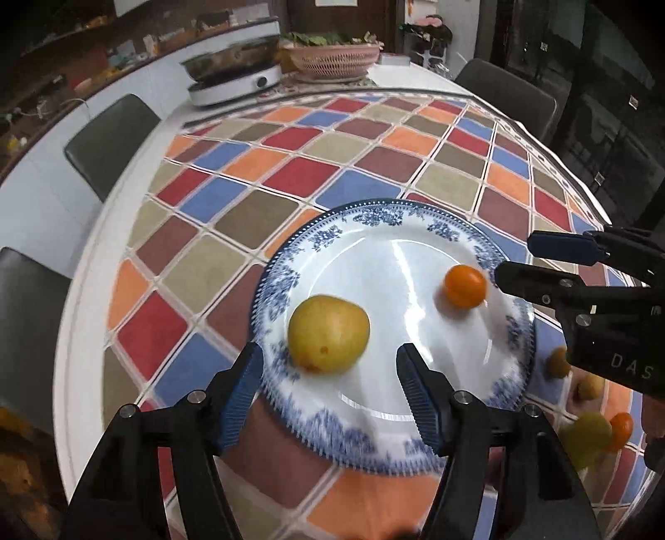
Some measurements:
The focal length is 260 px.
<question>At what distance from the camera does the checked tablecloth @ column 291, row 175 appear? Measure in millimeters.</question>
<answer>276 mm.</answer>
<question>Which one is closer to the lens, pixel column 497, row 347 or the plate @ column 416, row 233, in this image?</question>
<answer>Pixel column 497, row 347.</answer>
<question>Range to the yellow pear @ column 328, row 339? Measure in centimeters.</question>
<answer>13.0 cm.</answer>
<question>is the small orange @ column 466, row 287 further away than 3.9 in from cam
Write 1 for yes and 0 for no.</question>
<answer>1</answer>
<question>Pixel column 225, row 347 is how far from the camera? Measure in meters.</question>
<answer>0.176 m.</answer>
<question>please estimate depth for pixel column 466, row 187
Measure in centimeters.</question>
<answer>25.5 cm.</answer>
